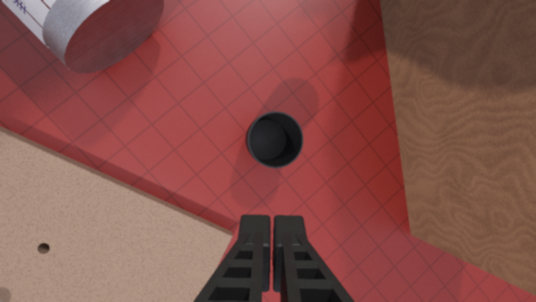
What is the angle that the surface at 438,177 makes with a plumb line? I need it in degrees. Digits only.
0

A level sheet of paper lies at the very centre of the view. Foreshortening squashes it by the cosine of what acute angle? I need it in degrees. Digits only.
10

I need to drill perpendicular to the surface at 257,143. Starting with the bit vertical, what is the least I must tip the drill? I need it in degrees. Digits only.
0

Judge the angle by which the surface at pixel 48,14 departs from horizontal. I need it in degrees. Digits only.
33

